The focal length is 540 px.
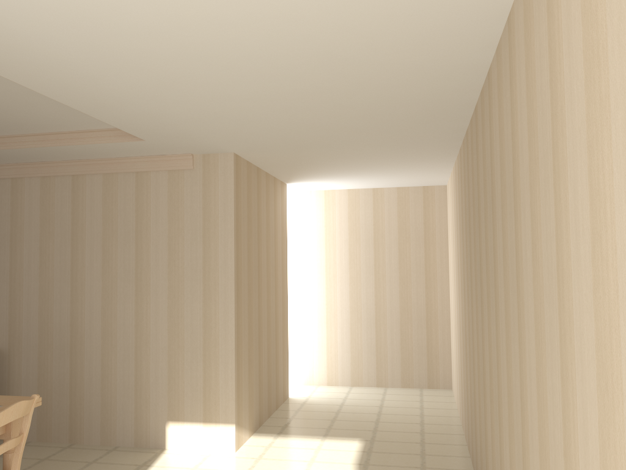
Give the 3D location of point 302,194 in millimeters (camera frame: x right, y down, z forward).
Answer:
(-139, -530, 7065)

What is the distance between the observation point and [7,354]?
492cm

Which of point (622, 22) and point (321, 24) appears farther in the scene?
point (321, 24)

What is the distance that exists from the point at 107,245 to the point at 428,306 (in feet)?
12.6

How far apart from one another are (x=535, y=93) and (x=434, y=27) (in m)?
0.71

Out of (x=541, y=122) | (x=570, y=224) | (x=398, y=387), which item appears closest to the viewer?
(x=570, y=224)

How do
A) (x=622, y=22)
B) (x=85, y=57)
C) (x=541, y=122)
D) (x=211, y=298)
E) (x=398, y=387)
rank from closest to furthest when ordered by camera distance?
(x=622, y=22) → (x=541, y=122) → (x=85, y=57) → (x=211, y=298) → (x=398, y=387)

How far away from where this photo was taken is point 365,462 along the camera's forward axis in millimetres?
4217

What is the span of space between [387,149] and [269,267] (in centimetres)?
185

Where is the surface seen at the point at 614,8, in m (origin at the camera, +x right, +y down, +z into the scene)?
(0.56, -0.42, 1.01)

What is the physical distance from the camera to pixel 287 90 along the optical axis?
2984 mm

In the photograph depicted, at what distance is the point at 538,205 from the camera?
65.9 inches

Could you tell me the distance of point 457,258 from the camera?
5.17 m

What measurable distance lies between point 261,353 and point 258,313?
41 centimetres

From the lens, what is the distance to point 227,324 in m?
4.54

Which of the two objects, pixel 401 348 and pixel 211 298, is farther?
pixel 401 348

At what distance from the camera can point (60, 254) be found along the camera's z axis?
4867 millimetres

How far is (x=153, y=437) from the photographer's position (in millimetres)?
4611

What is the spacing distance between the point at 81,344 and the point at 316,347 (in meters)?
3.03

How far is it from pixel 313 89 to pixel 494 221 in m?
1.19

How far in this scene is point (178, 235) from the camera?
15.3 ft

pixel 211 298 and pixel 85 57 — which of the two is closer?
pixel 85 57

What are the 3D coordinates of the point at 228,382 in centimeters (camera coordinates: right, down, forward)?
(-70, 123, 451)
